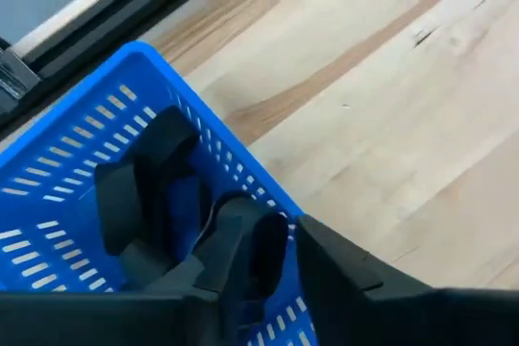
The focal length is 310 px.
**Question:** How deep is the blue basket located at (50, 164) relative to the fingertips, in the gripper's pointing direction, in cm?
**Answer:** Around 4.4 cm.

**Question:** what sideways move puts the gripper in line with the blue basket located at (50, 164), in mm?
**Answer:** 104 mm left.

